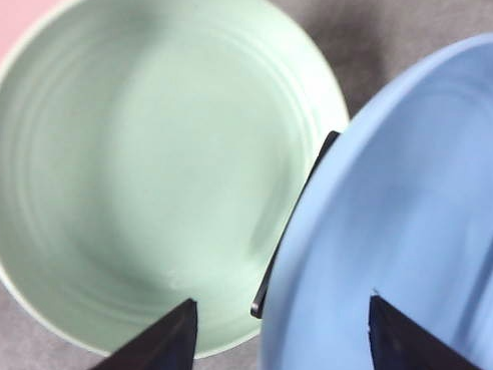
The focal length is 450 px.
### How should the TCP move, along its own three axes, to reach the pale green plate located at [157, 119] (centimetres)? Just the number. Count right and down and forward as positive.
-6.7, -2.6, +13.9

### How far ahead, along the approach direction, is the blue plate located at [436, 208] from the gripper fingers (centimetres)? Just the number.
7.8

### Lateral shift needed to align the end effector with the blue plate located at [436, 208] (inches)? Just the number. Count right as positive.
+2.6

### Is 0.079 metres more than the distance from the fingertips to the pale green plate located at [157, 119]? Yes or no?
no

